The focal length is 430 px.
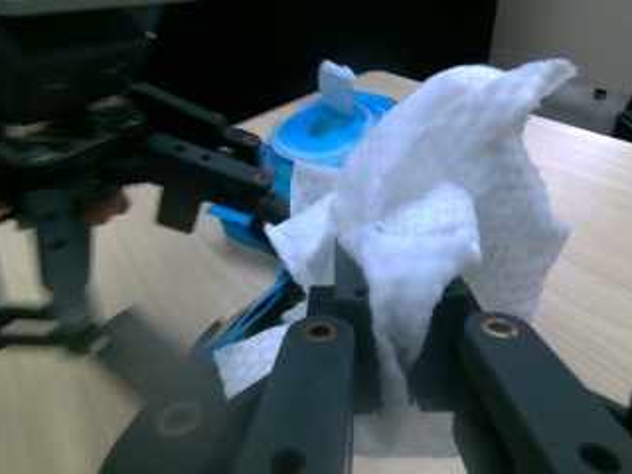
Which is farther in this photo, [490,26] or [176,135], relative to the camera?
[490,26]

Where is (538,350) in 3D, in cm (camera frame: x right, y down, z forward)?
(3.2, 1.6, 6.0)

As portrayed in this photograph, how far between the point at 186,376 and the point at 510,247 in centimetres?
9.0

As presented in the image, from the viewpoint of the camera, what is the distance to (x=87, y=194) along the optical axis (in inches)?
6.04

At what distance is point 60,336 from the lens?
0.12 m

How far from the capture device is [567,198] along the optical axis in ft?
1.19

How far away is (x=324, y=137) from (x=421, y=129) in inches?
11.92

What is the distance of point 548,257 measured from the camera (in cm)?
9.1

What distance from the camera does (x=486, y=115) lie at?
75mm

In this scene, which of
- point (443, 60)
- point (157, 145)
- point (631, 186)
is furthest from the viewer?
point (443, 60)

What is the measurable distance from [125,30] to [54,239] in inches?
2.81

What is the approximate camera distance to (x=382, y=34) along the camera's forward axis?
1.04 metres

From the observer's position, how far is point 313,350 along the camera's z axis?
63 mm

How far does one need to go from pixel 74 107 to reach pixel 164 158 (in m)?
0.03

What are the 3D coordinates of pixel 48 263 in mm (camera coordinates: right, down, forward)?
(-76, 8, 128)

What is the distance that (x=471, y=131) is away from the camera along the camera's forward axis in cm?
7.6

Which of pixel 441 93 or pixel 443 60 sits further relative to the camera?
pixel 443 60

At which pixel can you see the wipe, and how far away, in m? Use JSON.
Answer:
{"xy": [451, 168], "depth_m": 0.078}
